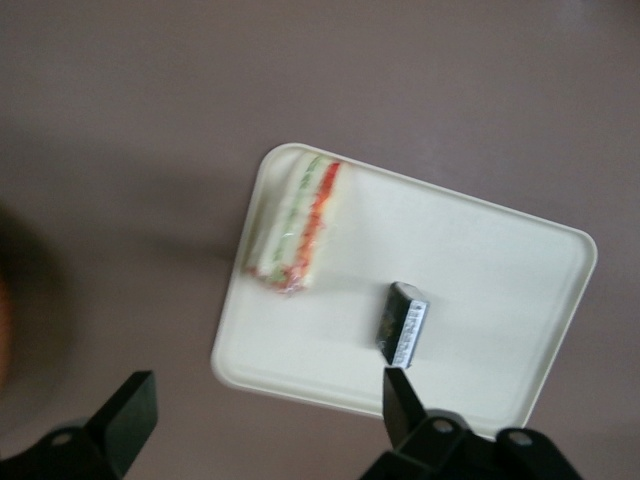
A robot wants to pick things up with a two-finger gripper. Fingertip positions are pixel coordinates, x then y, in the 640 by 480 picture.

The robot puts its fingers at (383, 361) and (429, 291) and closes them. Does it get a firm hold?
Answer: Yes

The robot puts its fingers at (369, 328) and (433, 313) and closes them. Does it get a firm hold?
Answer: Yes

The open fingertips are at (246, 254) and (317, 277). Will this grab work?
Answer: Yes

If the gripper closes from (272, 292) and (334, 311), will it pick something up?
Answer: No

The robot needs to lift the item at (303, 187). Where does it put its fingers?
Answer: [[247, 256], [327, 247]]

